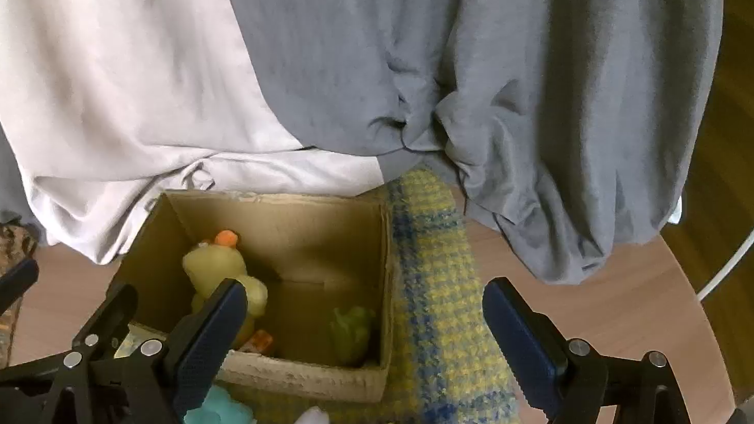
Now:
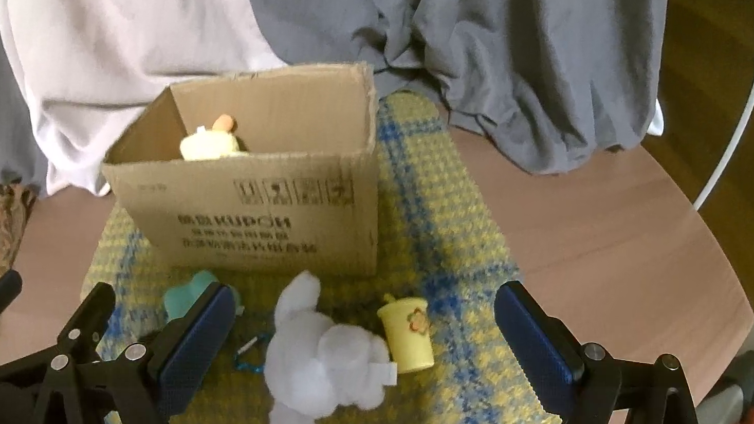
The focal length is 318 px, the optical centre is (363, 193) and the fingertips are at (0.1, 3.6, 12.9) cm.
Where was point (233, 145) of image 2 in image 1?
[238, 263]
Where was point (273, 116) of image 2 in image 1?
[280, 236]
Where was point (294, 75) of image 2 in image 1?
[303, 204]
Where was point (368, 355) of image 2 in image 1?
out of view
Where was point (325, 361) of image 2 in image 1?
out of view
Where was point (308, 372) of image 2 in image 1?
out of view
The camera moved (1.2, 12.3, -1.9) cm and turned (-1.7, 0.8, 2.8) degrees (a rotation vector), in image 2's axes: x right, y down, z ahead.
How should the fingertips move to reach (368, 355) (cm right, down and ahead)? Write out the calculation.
In image 1: out of view, so can't triangulate
Depth by eye ≈ 19.4 cm
Right of the camera ≈ 0.3 cm
Down from the camera ≈ 10.9 cm
From the fingertips = (right, down, depth) - fingertips = (0.3, 10.9, 19.4) - (0.1, 3.6, 12.9) = (0.2, 7.3, 6.5) cm
Between the fingers? no
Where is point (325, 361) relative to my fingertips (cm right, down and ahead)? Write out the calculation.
In image 1: out of view, so can't triangulate
Depth by eye ≈ 19.3 cm
Right of the camera ≈ -2.6 cm
Down from the camera ≈ 11.4 cm
From the fingertips = (right, down, depth) - fingertips = (-2.6, 11.4, 19.3) - (0.1, 3.6, 12.9) = (-2.7, 7.8, 6.4) cm
Between the fingers? no
